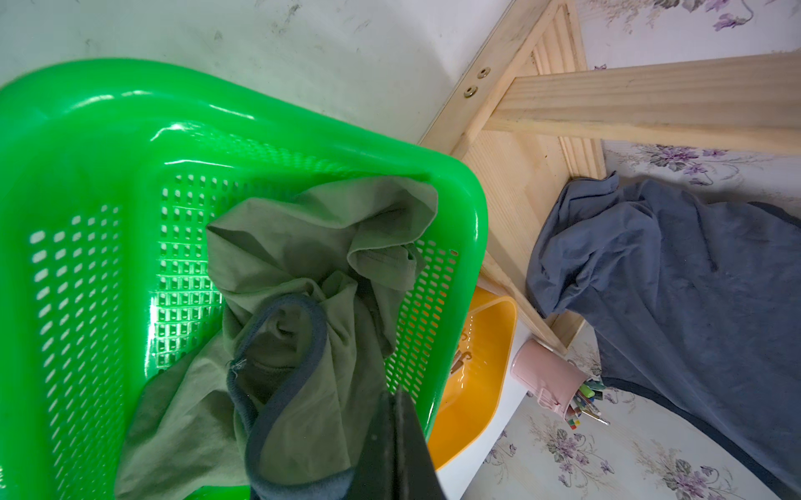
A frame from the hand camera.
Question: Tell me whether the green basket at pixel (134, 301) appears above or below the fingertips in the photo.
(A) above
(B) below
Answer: (A) above

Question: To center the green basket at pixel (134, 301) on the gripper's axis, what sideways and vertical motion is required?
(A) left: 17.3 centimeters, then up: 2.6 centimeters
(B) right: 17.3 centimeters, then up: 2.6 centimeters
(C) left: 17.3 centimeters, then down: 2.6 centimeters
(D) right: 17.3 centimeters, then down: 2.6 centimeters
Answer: (C) left: 17.3 centimeters, then down: 2.6 centimeters

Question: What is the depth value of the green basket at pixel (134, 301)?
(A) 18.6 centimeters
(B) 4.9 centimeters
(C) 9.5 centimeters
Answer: (A) 18.6 centimeters

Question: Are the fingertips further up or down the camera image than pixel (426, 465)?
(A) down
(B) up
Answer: (B) up

